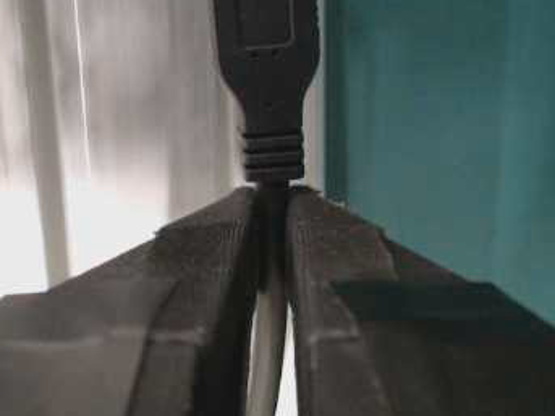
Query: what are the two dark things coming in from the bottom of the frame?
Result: They're the gripper's two fingers.
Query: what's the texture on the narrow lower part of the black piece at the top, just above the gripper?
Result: raised horizontal ridges
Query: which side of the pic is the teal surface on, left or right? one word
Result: right
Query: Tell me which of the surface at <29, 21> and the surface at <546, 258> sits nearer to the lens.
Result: The surface at <29, 21>
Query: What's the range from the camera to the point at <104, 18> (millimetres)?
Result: 169mm
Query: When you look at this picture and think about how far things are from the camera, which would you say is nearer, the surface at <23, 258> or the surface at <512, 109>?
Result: The surface at <23, 258>
